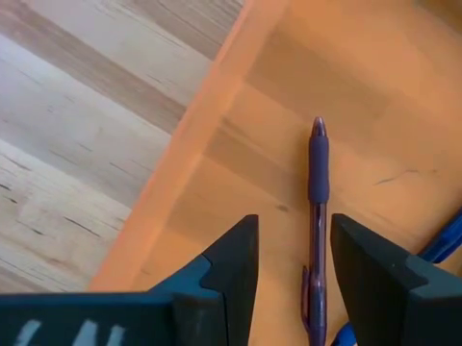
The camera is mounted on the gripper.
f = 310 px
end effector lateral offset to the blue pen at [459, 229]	right by 10 cm
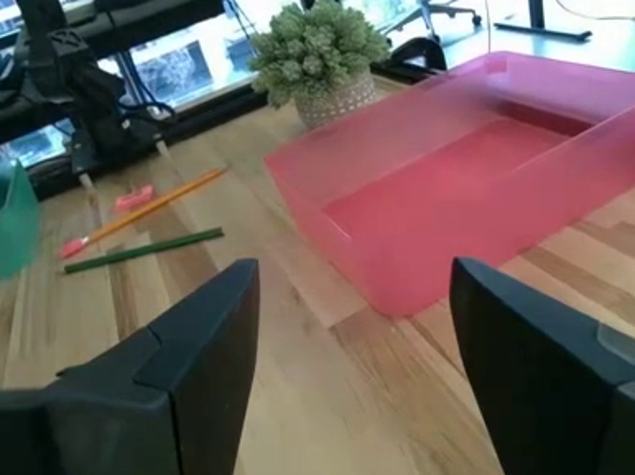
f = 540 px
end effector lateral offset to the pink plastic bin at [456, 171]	right by 12 cm
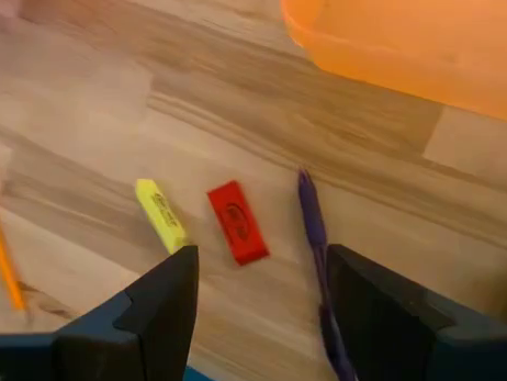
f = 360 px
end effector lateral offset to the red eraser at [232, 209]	left by 1 cm
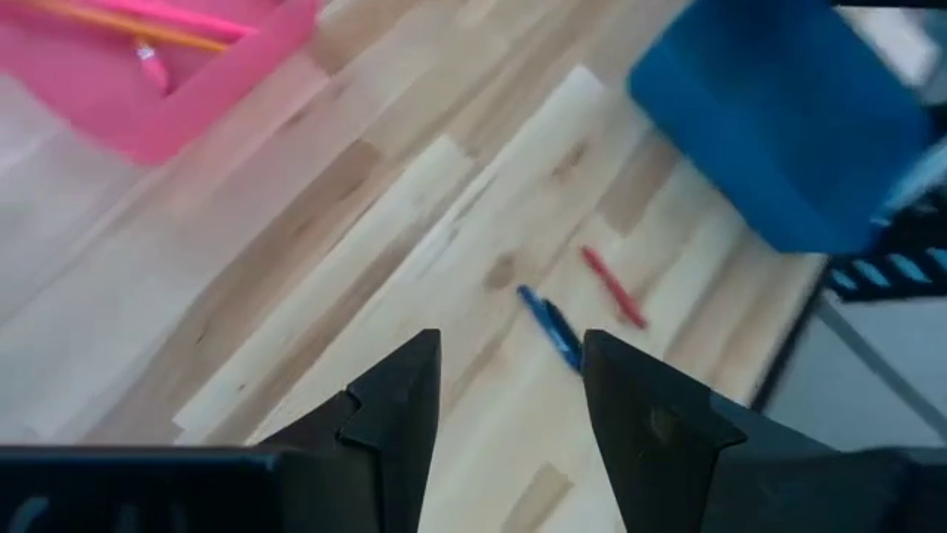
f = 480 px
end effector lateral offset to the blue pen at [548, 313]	right by 5 cm
